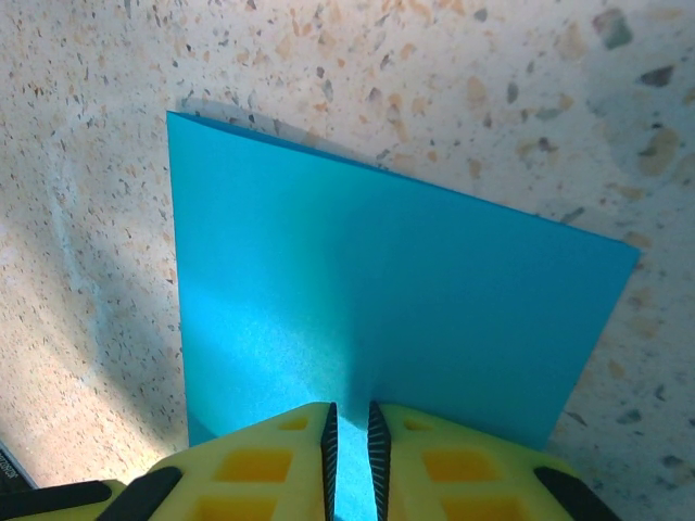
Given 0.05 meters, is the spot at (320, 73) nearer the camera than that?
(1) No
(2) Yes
1
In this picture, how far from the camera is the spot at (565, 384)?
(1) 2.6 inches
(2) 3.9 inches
1
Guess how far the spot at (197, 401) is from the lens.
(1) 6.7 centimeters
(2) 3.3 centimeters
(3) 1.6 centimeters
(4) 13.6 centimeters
4
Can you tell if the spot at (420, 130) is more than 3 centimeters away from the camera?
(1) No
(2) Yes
2
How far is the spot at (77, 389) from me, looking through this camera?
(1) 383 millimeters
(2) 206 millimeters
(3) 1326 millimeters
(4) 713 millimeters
2
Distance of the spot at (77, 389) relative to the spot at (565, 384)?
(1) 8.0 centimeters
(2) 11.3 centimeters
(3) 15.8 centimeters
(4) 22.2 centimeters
4
